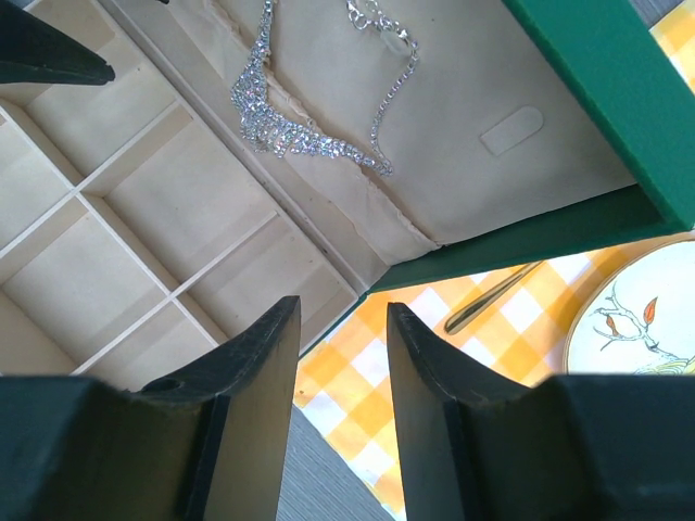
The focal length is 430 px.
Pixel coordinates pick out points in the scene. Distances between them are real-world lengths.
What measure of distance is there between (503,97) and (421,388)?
0.08 metres

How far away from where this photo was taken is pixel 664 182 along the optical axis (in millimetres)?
84

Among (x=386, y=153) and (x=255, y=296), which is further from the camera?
(x=255, y=296)

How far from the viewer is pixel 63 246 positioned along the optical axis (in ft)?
0.87

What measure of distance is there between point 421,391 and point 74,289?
267 millimetres

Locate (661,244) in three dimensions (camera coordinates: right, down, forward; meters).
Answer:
(0.230, -0.011, 0.310)

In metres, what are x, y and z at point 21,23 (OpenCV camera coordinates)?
(-0.113, -0.082, 0.146)

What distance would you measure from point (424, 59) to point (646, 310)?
297 mm

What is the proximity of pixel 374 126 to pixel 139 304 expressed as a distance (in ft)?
0.65

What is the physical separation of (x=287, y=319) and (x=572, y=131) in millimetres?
92

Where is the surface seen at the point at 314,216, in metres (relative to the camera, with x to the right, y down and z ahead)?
(-0.019, -0.024, 0.236)

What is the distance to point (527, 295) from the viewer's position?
0.31 meters

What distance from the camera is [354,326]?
296 millimetres

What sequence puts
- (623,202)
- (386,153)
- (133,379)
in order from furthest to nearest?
(133,379), (386,153), (623,202)

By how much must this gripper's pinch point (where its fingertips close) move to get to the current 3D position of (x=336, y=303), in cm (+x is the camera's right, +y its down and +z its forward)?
(-0.6, 1.0, 12.5)

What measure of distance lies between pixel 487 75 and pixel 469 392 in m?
0.09

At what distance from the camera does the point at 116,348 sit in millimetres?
271

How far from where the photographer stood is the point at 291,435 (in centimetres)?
29.7

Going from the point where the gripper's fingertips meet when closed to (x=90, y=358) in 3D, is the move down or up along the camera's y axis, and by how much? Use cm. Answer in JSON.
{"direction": "down", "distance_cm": 4.0}

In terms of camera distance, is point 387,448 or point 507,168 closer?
point 507,168

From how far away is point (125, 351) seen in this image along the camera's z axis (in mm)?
273

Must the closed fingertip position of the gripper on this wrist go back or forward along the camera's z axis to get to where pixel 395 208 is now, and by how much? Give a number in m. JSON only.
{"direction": "forward", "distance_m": 0.043}

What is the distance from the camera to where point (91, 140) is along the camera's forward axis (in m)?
0.27

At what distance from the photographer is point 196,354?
11.01 inches

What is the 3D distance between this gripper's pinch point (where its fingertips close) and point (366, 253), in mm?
95

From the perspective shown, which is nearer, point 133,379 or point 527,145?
point 527,145

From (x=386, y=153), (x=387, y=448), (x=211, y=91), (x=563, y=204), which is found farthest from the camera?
(x=387, y=448)
